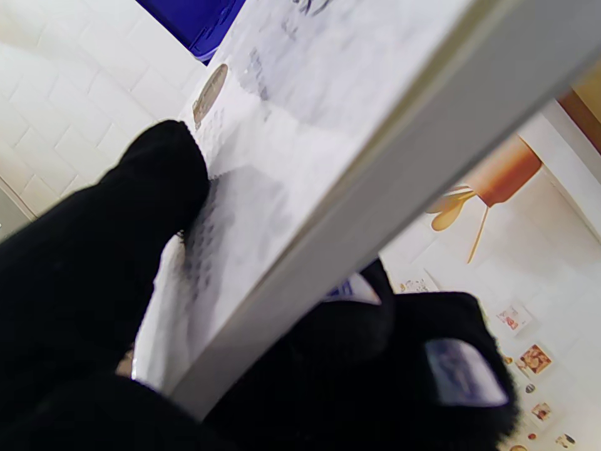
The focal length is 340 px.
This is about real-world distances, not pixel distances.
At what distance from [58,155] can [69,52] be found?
0.529ft

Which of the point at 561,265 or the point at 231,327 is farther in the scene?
the point at 561,265

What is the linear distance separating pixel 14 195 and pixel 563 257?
0.88 meters

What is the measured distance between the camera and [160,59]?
501mm

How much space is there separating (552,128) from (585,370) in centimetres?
36.8

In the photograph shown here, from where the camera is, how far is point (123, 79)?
513 mm

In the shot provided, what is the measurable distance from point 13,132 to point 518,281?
83.5 centimetres

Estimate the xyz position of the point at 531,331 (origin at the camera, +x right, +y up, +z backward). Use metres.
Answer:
(0.343, -0.158, -0.520)

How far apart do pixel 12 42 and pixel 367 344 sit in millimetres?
742

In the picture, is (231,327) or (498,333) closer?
(231,327)

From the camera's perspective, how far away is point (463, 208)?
49.4cm

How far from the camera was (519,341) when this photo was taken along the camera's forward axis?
521 millimetres

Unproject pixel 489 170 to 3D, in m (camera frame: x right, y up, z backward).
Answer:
(0.259, 0.075, -0.487)

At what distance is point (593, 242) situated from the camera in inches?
20.02

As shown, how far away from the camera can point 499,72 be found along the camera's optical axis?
5.2 centimetres

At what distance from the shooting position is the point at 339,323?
72 millimetres

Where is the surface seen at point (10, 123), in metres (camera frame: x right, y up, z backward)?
(-0.488, 0.172, -0.550)

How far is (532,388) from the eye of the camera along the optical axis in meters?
0.53

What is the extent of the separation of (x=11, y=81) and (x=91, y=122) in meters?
0.16

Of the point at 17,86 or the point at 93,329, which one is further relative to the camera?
the point at 17,86

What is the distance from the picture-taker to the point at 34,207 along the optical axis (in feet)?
1.84
